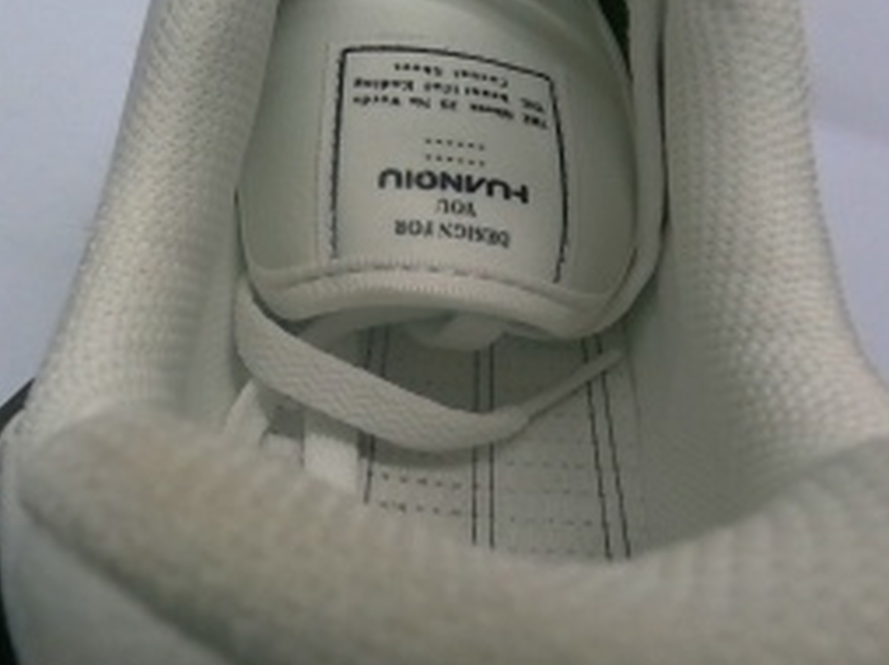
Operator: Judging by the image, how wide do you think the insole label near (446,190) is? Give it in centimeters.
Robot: About 3.1 cm.
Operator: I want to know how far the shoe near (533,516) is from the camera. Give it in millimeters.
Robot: Depth: 100 mm.
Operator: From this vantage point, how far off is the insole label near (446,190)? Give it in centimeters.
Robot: That's 9.7 cm.
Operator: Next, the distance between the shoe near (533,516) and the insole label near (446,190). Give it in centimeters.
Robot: Roughly 4.4 cm in a straight line.
